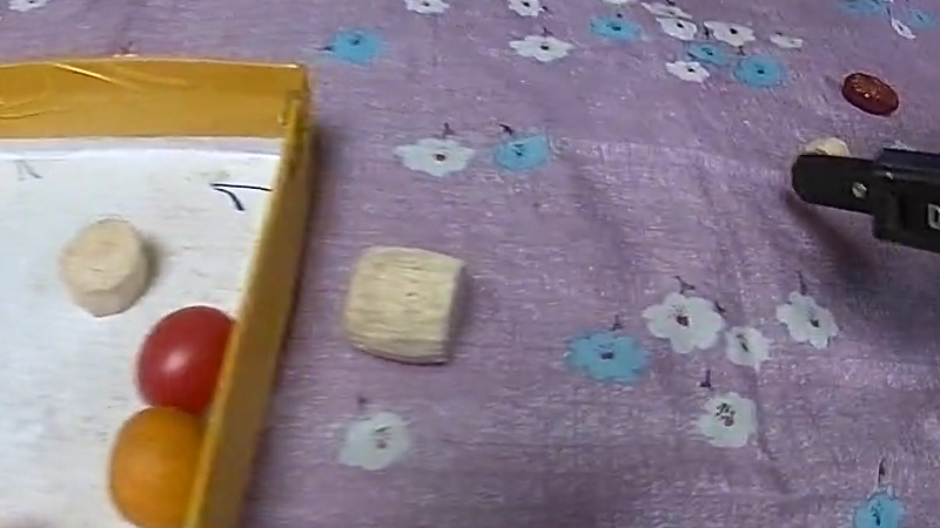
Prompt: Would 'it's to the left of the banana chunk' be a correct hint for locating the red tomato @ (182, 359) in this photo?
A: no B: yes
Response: B

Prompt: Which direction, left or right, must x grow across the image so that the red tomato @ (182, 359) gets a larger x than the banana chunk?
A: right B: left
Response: B

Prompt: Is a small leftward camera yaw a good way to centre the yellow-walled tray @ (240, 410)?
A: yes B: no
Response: A

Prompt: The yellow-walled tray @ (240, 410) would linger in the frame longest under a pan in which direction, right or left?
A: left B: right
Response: A

